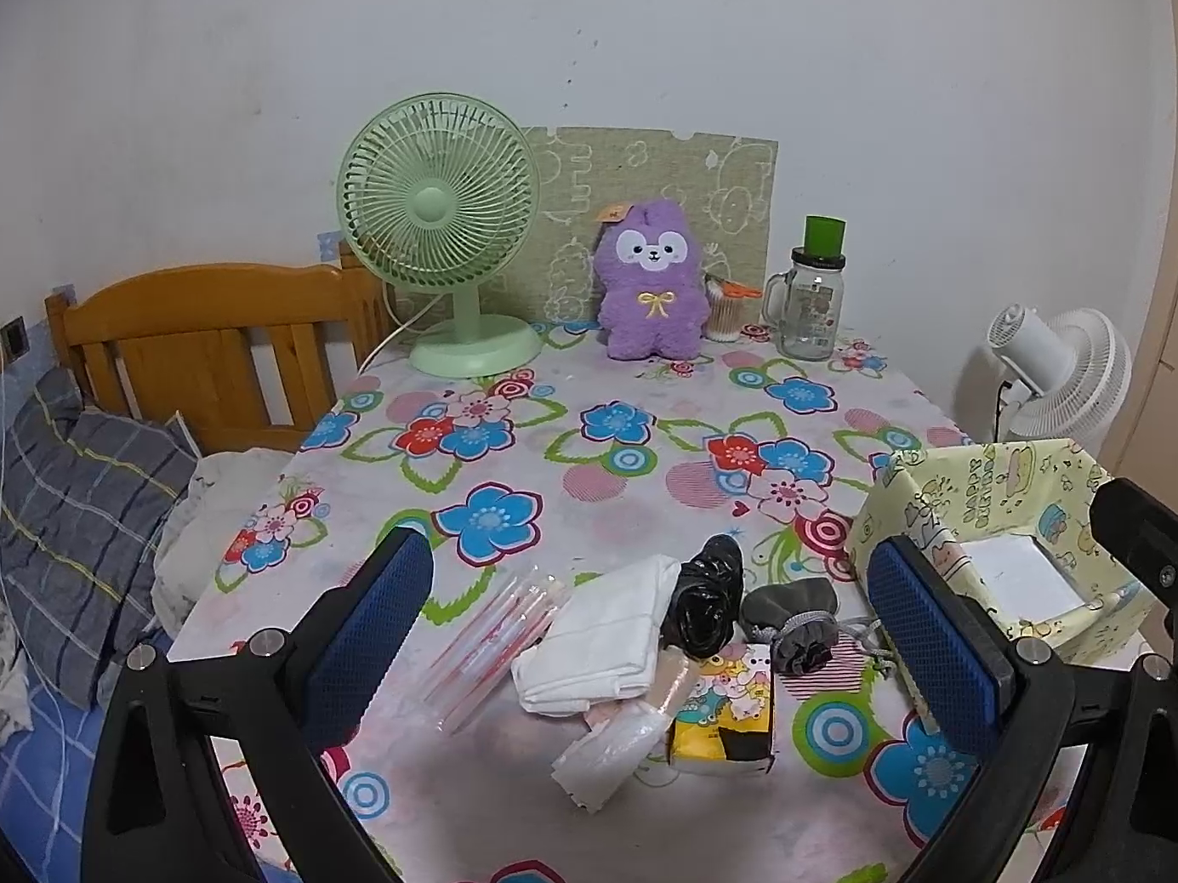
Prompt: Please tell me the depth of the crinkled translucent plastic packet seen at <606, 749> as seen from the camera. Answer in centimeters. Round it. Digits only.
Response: 20

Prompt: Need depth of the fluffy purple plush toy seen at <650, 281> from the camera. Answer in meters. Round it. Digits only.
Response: 0.64

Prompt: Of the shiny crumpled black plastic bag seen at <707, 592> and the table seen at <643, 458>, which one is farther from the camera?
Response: table

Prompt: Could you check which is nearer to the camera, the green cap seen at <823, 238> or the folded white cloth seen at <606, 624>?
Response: folded white cloth

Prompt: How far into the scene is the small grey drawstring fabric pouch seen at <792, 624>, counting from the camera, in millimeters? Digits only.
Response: 258

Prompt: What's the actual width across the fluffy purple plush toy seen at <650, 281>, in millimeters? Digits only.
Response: 142

